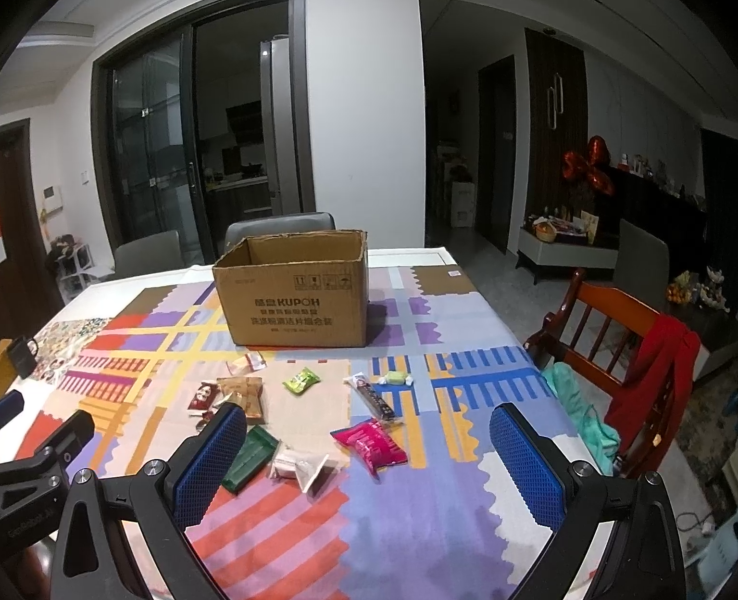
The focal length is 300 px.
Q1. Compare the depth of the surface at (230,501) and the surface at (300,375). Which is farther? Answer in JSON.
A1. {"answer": "surface at (300,375)"}

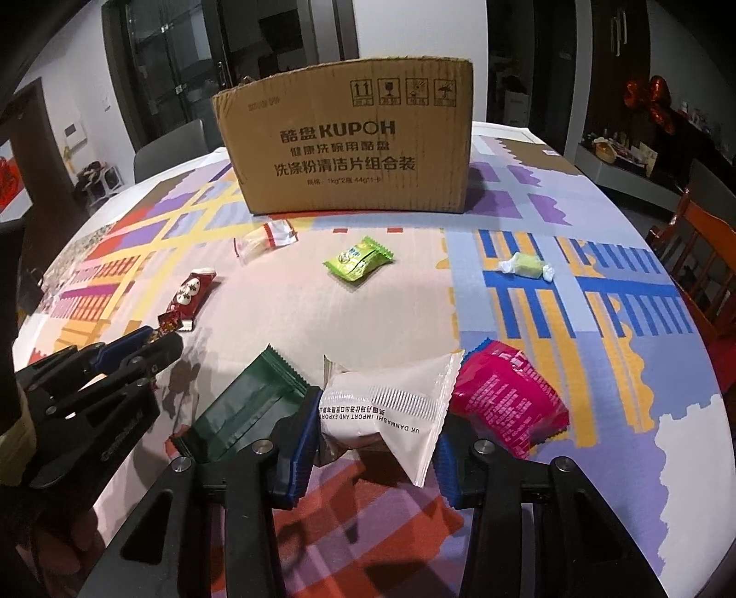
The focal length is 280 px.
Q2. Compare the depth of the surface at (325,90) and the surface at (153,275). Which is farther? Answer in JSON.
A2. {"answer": "surface at (153,275)"}

